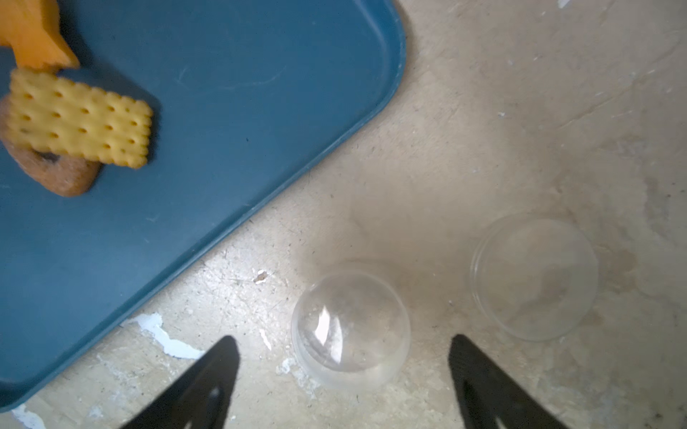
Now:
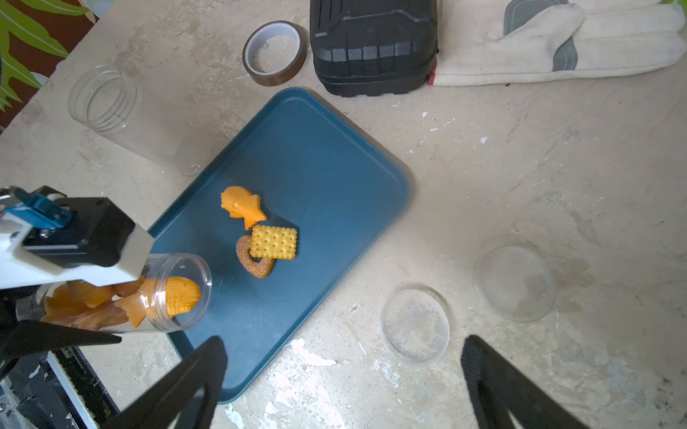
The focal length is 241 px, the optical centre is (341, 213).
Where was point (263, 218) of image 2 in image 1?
[67, 61]
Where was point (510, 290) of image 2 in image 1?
[517, 284]
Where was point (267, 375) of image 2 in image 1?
[91, 365]
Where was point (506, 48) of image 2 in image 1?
out of view
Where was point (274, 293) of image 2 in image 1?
[103, 229]
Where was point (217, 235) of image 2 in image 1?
out of view
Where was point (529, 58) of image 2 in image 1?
out of view
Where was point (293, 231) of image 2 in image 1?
[141, 107]
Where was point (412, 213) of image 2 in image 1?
[397, 122]
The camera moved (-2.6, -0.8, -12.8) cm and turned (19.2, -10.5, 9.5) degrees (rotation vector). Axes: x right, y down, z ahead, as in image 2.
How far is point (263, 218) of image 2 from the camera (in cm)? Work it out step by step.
Match in image 1: (67, 61)
Lens distortion: small, but non-square pixels can throw off triangulation
Depth ≈ 28.6 cm
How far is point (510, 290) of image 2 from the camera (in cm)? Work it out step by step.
Match in image 1: (517, 284)
Lens distortion: small
Without the rotation = (517, 284) rotated by (-19.2, 10.5, -9.5) degrees = (661, 362)
Shift in x = 661 - 510 = 151 px
Pixels from centre = 661 - 341 = 320 px
Depth = (focal length · move right - pixels from centre · move ahead) / shift = (241 · (-2.6) - 320 · (-12.8)) / 151 = (-626.6 - (-4096)) / 151 = 3469.4 / 151 = 23.0 cm
